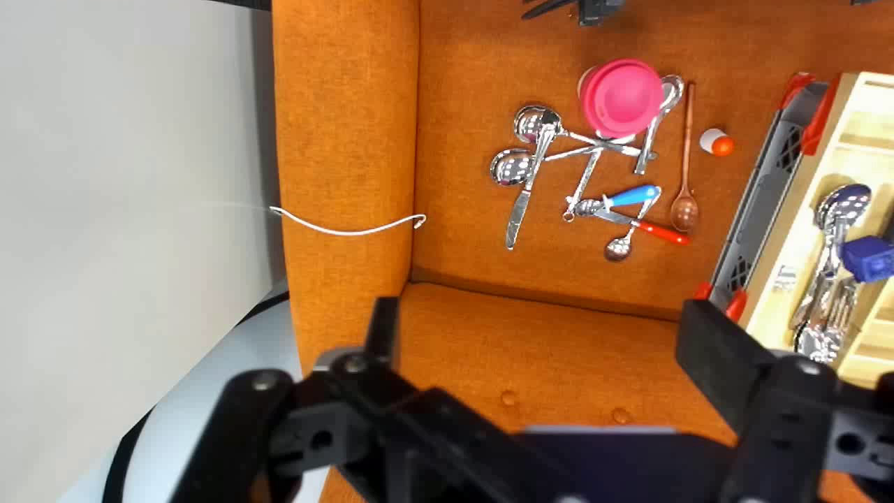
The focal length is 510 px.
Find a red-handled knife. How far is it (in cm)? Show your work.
Position in the image: (668, 235)
Endpoints: (596, 211), (689, 241)
Span in the image = sqrt((689 - 596)**2 + (241 - 211)**2) = 98 px
Actual span ~ 16.6 cm
Depth = focal length * actual span / span in the image = 510 * 16.6 / 98 = 86.4 cm
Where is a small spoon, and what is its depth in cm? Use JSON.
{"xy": [684, 208], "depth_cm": 85.9}
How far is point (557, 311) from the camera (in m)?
0.956
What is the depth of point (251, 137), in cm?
80.6
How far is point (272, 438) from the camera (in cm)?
9.2
